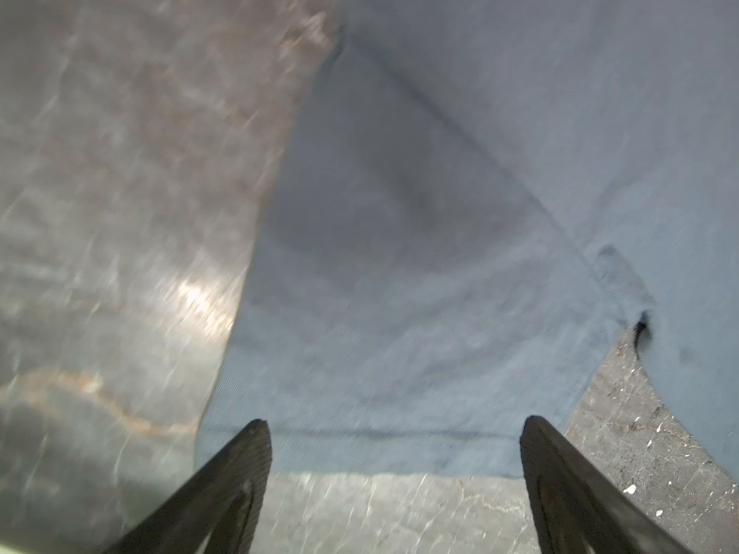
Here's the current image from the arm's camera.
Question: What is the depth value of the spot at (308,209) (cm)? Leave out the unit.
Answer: 13.9

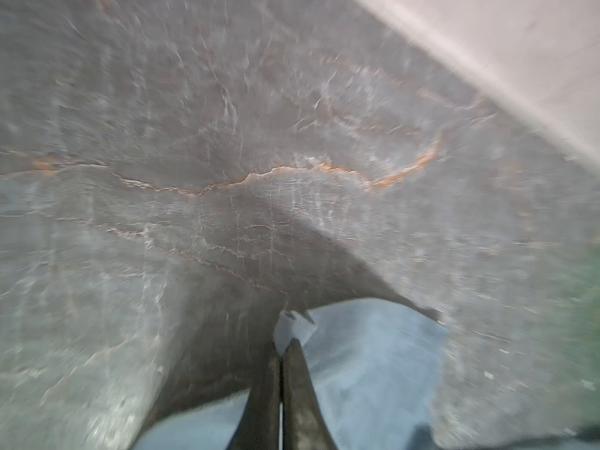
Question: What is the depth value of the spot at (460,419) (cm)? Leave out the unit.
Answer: 24.2

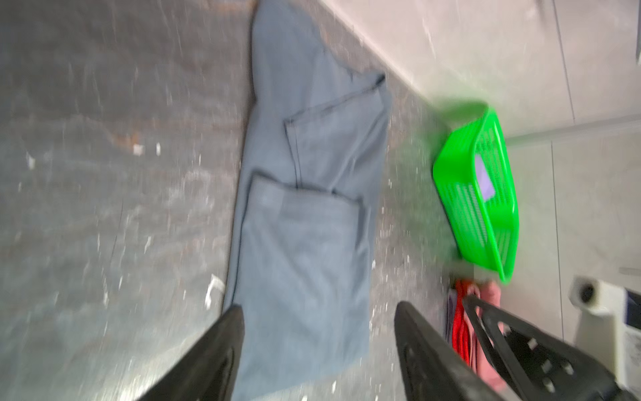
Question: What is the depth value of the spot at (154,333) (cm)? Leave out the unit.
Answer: 18.8

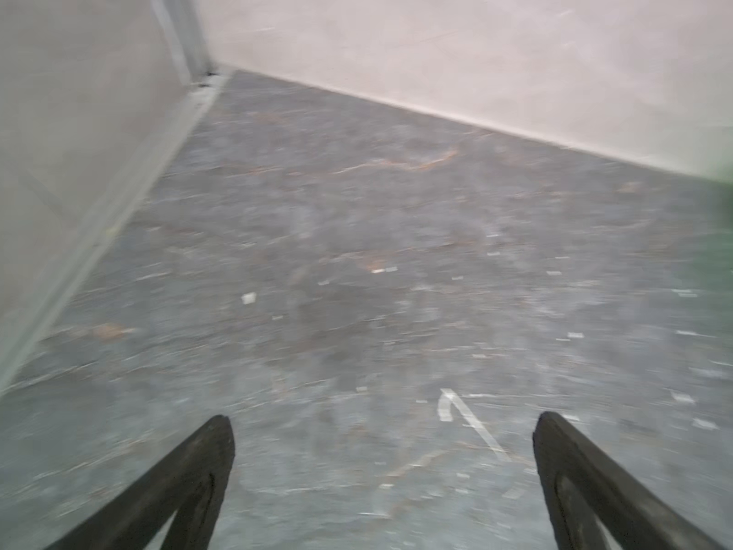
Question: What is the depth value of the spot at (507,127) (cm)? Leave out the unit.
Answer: 46.5

